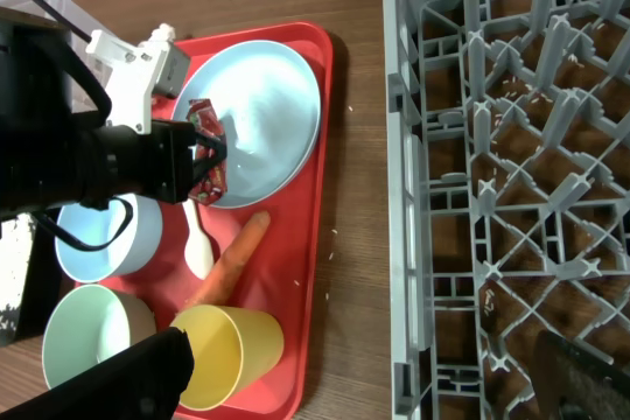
Q1. How far forward until the jaws are level with the orange carrot? (Unit: m) Just the number.
A1. 0.221

Q2. Find the left/right offset of the orange carrot relative to the tips of the gripper. (Unit: m) Just the number. Use signs: + is right.
A2. -0.137

Q3. Robot, is the red tray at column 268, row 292 under 0.16 metres from your finger tips?
A3. No.

Q4. hmm, the white spoon... left of my hand or right?
A4. left

